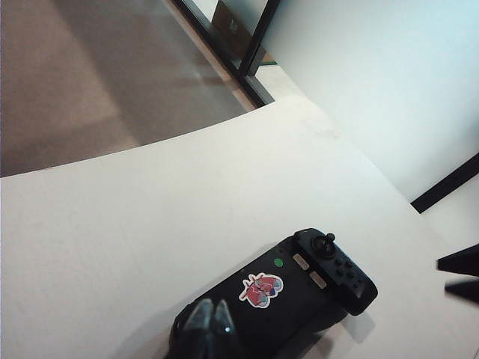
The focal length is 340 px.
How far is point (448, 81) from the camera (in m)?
1.059
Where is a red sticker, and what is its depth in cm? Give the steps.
Pixel: (260, 288)
Endpoints: (244, 286), (277, 294)
Apparent size = √((277 - 244)² + (294 - 286)²) = 34 px
True size ≈ 3.4 cm
Distance from the camera = focal length × true size / apparent size = 340 × 3.4 / 34 = 34.0 cm
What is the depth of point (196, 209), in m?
0.405
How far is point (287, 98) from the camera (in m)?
0.620
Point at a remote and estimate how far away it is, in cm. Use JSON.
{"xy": [299, 299], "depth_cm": 34.4}
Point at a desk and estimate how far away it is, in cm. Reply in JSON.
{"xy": [150, 224], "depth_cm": 37.1}
